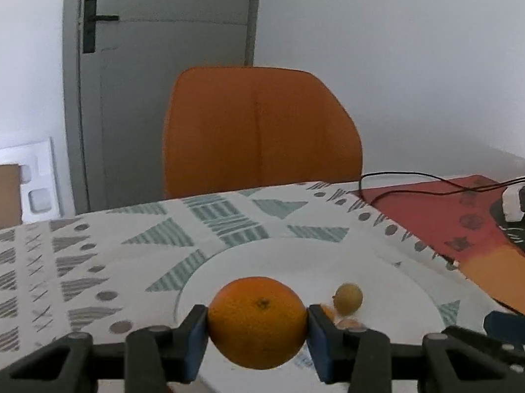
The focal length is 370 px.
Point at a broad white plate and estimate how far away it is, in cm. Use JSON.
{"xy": [313, 267], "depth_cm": 33.9}
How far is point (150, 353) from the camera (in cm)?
8.6
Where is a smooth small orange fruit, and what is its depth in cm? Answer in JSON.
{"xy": [256, 316], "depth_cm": 13.1}
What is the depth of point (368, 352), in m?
0.089
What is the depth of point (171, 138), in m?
0.646
